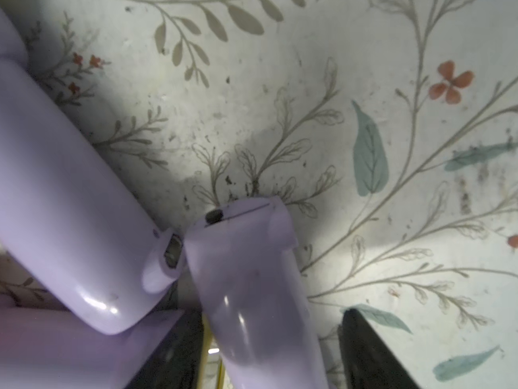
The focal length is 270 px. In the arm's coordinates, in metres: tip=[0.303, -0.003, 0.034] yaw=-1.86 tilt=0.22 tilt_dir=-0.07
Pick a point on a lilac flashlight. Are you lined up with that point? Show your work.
Lilac flashlight: at (256, 289)
Going straight down, the gripper lands at: (276, 324)
Gap right in the picture ≈ -0.006 m
Gap up in the picture ≈ 0.018 m
Picture right, in the arm's axes = (cos(yaw), sin(yaw)) = (cos(-1.86), sin(-1.86)) = (-0.285, -0.958)
Picture up, in the arm's axes = (-sin(yaw), cos(yaw)) = (0.958, -0.285)
Move = gap right × picture right + gap up × picture up = -0.006 × (-0.285, -0.958) + 0.018 × (0.958, -0.285) = (0.019, 0.001) m
Target = tip + move = (0.303, -0.003) + (0.019, 0.001) = (0.322, -0.002) m
Length of the move = √(0.019² + 0.001²) = 0.019 m
Lined up (within 0.02 m)? 0.019 < 0.02, so yes
